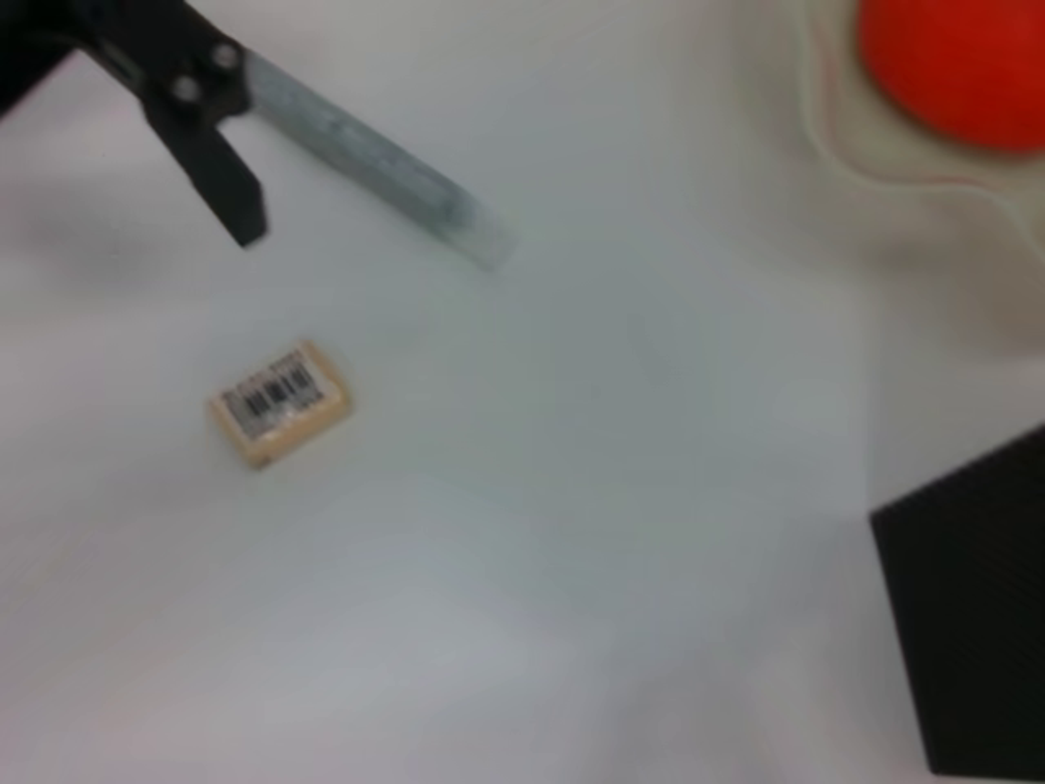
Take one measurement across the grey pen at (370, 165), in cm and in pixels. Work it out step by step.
Real size ≈ 1.5 cm
Edge pixels: (360, 182), (388, 139)
Size in the image = √((388 - 360)² + (182 - 139)²) = 51 px
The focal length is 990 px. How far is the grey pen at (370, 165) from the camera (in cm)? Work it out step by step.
Distance from the camera = focal length × real size / size in the image = 990 × 1.5 / 51 = 29.1 cm
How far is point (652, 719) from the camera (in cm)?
25.7
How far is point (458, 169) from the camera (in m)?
0.30
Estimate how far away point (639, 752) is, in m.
0.25
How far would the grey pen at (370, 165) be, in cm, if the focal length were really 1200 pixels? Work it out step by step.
Distance from the camera = focal length × real size / size in the image = 1200 × 1.5 / 51 = 35.3 cm
